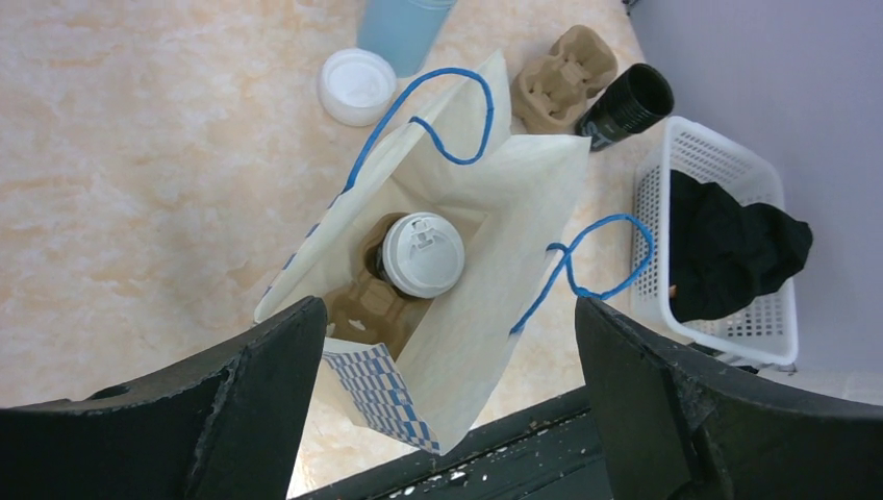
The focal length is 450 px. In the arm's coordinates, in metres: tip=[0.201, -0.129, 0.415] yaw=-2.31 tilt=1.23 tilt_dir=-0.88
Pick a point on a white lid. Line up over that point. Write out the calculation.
White lid: pixel (424, 252)
Where the gripper would land: (363, 353)
Offset right in the image ≈ 0.086 m
Offset up in the image ≈ 0.121 m
Image right, in the arm's axes = (cos(yaw), sin(yaw)) = (cos(-2.31), sin(-2.31)) = (-0.674, -0.739)
Image up, in the arm's axes = (-sin(yaw), cos(yaw)) = (0.739, -0.674)
Move = offset right · image right + offset up · image up = 0.086 · (-0.674, -0.739) + 0.121 · (0.739, -0.674) = (0.031, -0.145) m
Target = tip + move = (0.201, -0.129) + (0.031, -0.145) = (0.232, -0.274) m
Distance to move = √(0.031² + (-0.145)²) = 0.148 m
Lined up before moving (within 0.02 m)? 0.148 ≥ 0.02, so no
